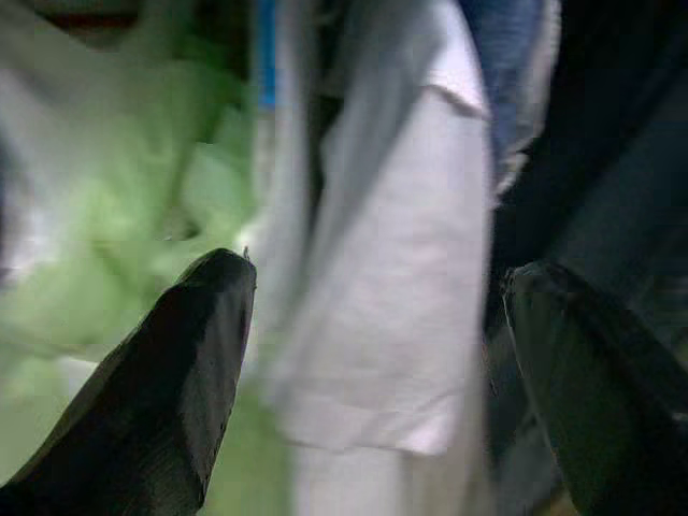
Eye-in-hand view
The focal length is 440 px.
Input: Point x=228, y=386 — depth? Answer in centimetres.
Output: 8.6
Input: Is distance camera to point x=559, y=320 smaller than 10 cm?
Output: yep
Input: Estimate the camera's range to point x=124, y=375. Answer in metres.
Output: 0.061
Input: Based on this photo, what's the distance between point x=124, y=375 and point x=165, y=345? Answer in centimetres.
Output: 0.7
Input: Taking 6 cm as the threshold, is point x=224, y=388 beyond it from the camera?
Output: yep
